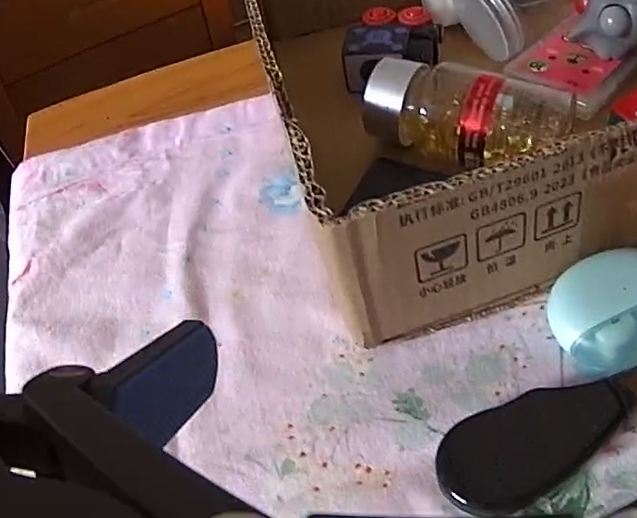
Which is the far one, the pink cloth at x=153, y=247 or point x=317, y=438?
the pink cloth at x=153, y=247
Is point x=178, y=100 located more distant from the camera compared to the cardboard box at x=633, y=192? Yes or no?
yes
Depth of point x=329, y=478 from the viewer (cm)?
approximately 24.5cm
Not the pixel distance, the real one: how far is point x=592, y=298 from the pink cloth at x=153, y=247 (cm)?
approximately 21.1cm
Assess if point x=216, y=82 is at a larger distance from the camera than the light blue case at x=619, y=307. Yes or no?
yes
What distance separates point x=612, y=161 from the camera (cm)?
approximately 23.7cm
